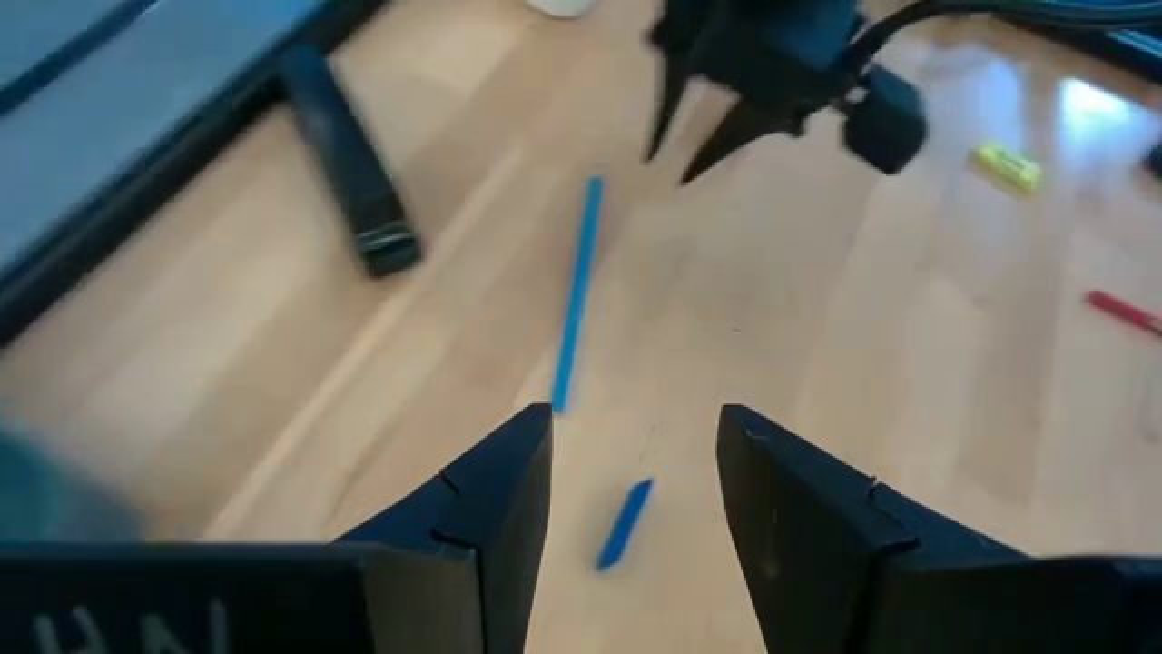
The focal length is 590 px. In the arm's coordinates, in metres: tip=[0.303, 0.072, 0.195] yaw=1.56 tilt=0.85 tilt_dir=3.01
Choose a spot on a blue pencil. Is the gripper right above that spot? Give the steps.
Blue pencil: pixel (640, 493)
Going straight down, the gripper lands at: (554, 566)
Error right in the picture ≈ 0.043 m
Error up in the picture ≈ 0.034 m
Picture right, in the arm's axes = (cos(yaw), sin(yaw)) = (cos(1.56), sin(1.56)) = (0.011, 1.000)
Picture up, in the arm's axes = (-sin(yaw), cos(yaw)) = (-1.000, 0.011)
Move = error right × picture right + error up × picture up = 0.043 × (0.011, 1.000) + 0.034 × (-1.000, 0.011) = (-0.034, 0.043) m
Target = tip + move = (0.303, 0.072) + (-0.034, 0.043) = (0.269, 0.115) m
Length of the move = √((-0.034)² + 0.043²) = 0.055 m
Lined up (within 0.02 m)? 0.055 ≥ 0.02, so no
